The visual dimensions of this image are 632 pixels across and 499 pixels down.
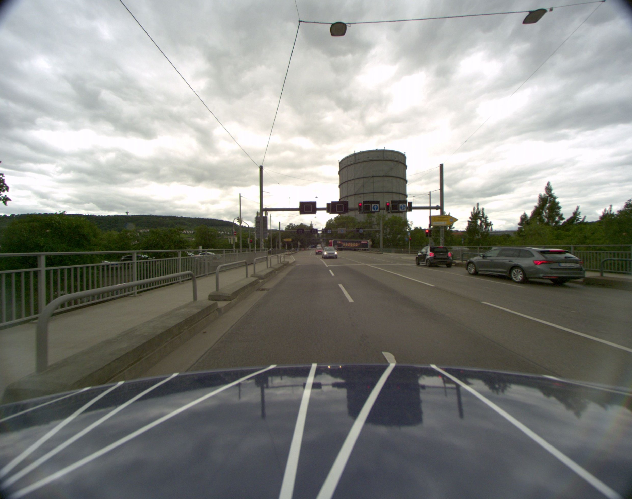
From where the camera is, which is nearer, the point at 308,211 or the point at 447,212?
the point at 308,211

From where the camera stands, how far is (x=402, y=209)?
80.0ft

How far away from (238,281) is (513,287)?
11.4 metres

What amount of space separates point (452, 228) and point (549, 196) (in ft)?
31.2

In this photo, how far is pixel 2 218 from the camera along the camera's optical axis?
27.6 meters

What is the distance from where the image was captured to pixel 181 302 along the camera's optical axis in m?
6.49

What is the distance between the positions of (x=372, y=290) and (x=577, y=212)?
38.7 metres

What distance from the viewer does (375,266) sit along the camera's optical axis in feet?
62.6

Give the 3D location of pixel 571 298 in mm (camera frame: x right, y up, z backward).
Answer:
(8000, -1525, -7317)

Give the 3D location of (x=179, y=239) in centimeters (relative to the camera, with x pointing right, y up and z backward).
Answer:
(-1463, 109, -2454)

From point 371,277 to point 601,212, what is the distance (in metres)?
40.3

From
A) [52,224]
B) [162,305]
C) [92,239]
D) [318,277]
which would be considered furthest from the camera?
[92,239]

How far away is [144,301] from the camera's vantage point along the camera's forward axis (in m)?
6.71

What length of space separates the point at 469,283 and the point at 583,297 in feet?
10.5

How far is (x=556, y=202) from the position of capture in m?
24.5

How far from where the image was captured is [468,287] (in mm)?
9127

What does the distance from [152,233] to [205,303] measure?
22.2 metres

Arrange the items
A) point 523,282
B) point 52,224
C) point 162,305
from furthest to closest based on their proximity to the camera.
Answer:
point 52,224
point 523,282
point 162,305

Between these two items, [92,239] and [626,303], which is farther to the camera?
[92,239]

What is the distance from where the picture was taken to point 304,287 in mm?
9508

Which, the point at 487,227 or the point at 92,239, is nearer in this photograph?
the point at 92,239

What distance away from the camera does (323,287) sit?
9.75 meters

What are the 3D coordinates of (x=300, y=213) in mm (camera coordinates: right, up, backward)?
(-1637, 3824, -24305)
